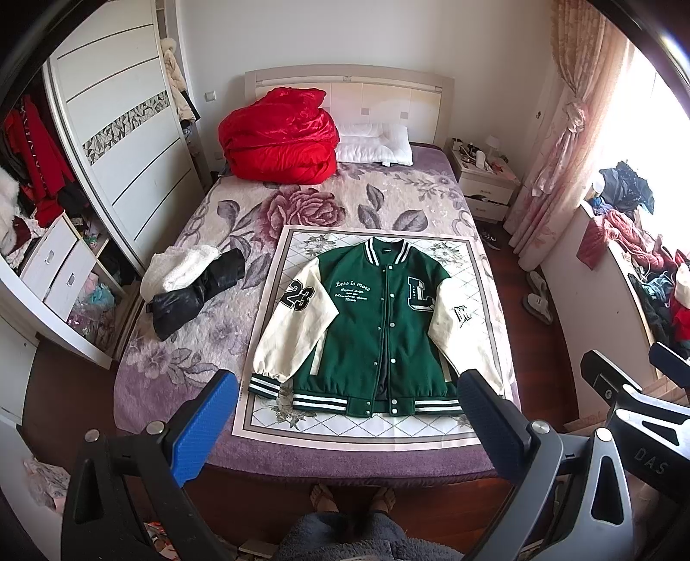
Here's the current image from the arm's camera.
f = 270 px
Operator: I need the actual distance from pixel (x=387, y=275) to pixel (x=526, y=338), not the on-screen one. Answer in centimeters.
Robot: 99.9 cm
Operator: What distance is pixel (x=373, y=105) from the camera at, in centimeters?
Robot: 140.6 cm
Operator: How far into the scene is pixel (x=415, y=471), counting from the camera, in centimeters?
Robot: 58.0 cm
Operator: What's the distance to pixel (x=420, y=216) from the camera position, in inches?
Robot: 45.5 in
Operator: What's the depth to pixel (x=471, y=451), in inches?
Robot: 23.9 in
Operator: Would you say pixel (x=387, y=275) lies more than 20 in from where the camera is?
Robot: yes
